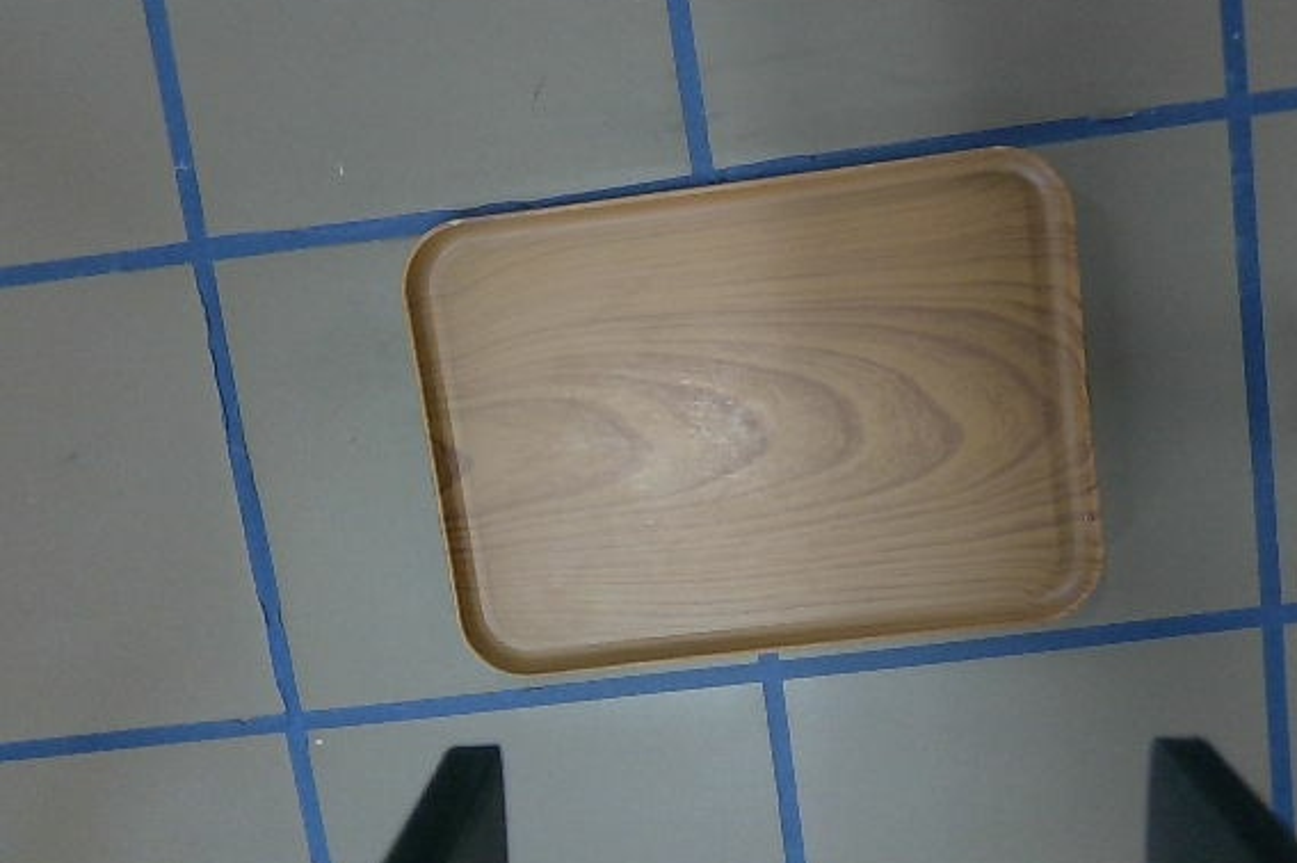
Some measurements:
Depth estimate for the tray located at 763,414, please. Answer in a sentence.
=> The camera is separated from the tray located at 763,414 by 20 in.
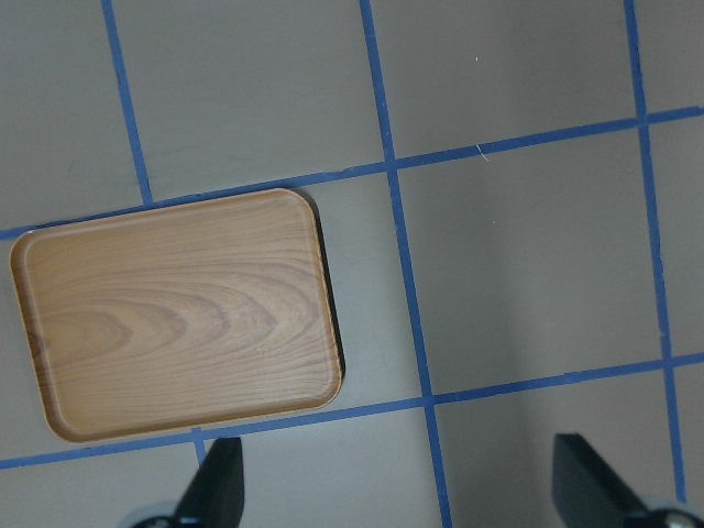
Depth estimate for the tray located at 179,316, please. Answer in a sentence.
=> The camera is separated from the tray located at 179,316 by 20 in.
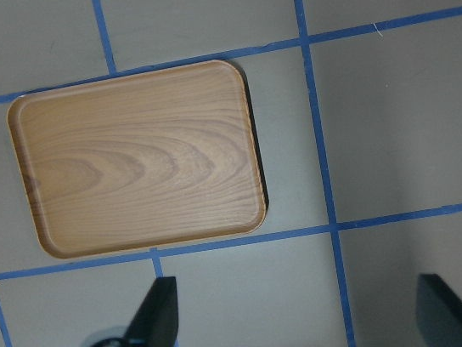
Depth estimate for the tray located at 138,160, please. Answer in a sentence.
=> The camera is separated from the tray located at 138,160 by 20 in.
